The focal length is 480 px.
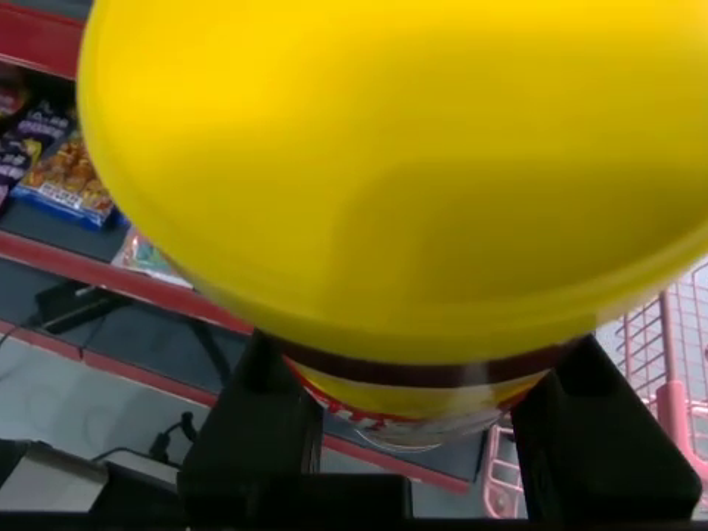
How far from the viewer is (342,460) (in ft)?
3.384

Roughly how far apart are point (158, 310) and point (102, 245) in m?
0.404

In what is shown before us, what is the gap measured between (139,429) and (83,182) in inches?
23.59

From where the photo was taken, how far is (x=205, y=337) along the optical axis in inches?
42.04

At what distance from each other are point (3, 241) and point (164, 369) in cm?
41.3

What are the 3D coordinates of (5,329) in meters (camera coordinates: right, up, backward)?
(-0.770, -0.142, -1.090)

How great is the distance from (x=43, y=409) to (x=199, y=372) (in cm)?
38.5

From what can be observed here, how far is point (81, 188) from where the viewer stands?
2.426 feet

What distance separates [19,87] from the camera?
0.864 meters

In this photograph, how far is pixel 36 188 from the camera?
0.740m

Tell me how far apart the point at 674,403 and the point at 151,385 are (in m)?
1.007

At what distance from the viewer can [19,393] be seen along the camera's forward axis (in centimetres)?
111.4

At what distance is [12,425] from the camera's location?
109.1 centimetres

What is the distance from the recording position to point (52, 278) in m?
1.107

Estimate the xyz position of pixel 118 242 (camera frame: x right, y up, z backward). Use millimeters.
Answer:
(-347, 33, -723)

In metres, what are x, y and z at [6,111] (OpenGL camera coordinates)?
(-0.585, 0.260, -0.831)

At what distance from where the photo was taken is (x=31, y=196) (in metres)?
0.740
